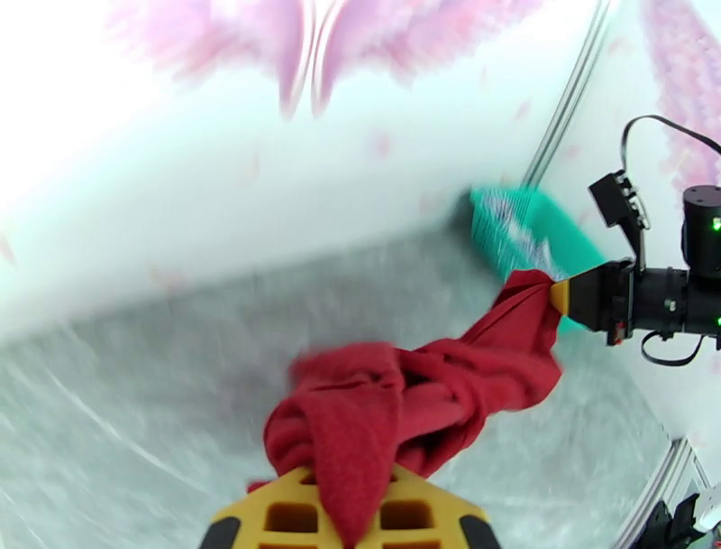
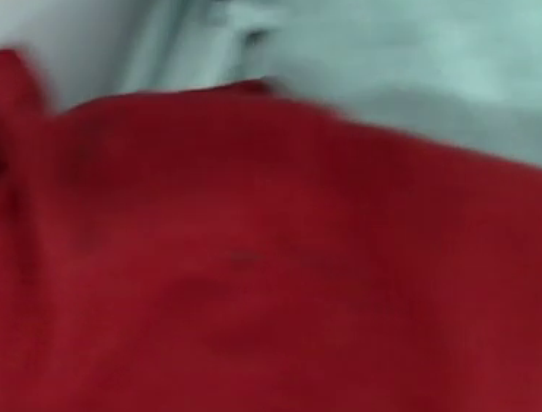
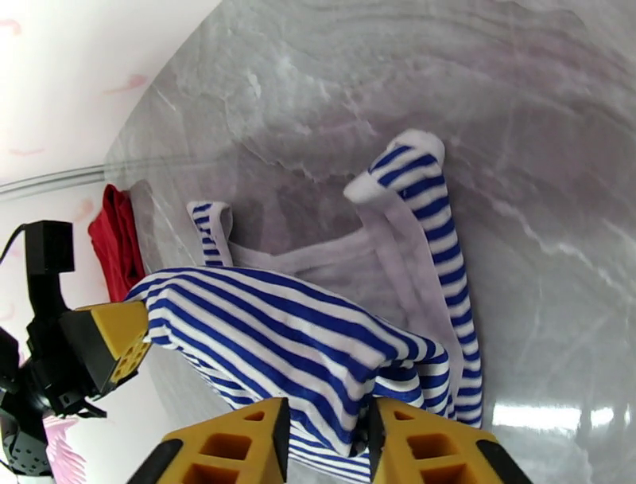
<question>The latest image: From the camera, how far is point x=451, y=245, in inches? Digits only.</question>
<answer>5.0</answer>
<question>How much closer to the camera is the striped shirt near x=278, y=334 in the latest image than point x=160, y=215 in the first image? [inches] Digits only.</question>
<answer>12.8</answer>
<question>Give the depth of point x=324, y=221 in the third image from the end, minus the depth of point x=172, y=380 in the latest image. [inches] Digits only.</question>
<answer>4.8</answer>
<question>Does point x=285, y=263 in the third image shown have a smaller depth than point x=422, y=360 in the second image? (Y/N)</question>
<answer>N</answer>
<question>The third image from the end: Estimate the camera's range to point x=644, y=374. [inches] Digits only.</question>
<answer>23.2</answer>
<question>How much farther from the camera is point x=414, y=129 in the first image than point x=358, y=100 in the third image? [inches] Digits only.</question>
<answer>15.6</answer>
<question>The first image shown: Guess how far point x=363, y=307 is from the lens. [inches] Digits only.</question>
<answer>23.5</answer>
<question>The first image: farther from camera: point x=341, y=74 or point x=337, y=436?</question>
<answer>point x=341, y=74</answer>
